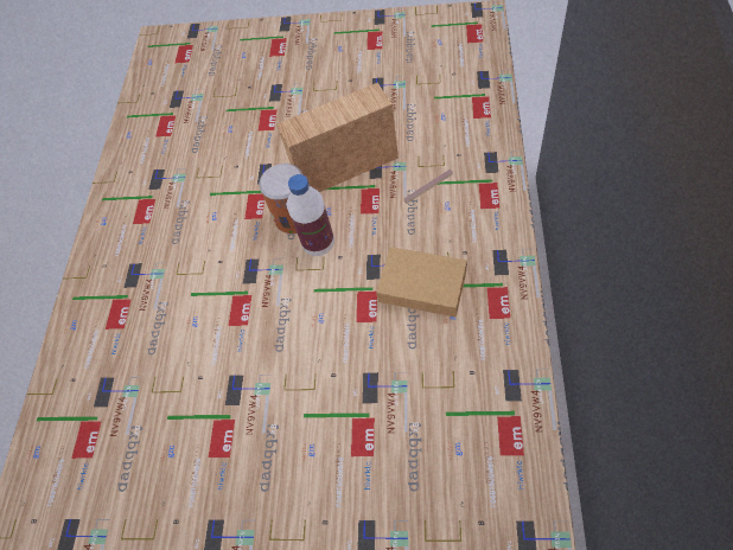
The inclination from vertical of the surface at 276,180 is 90°.
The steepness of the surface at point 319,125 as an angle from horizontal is 0°.
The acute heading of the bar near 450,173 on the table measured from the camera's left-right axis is 35°.
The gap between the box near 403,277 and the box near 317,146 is 7.4 inches.
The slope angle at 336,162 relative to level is 90°.
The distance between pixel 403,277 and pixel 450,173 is 9.5 inches.
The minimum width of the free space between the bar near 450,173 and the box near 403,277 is 4.4 inches.
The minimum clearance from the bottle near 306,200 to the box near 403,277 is 4.1 inches.
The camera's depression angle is 60°.
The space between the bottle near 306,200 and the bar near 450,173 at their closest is 5.5 inches.
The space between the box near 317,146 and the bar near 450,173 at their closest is 3.4 inches.
